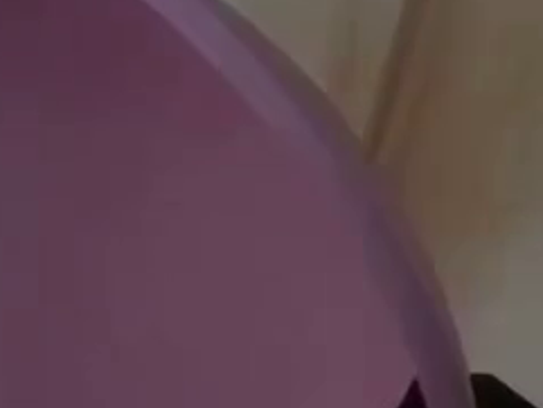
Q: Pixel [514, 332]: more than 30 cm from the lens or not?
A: no
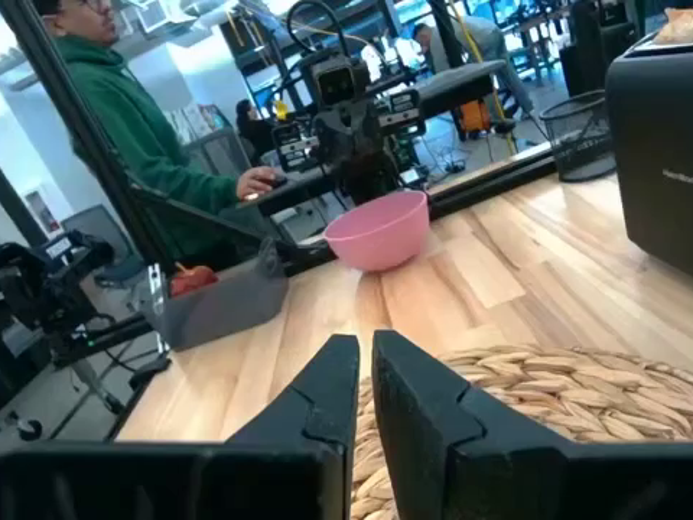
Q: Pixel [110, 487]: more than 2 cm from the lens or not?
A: yes
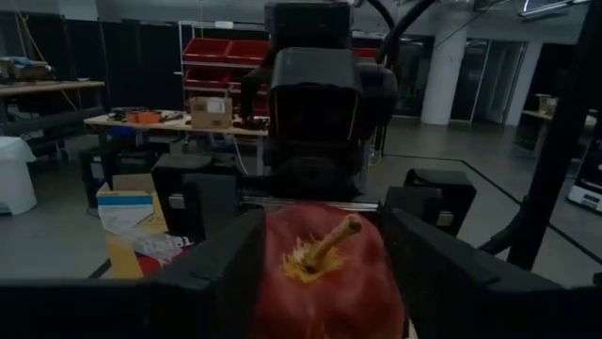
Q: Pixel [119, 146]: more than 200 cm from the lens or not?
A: yes
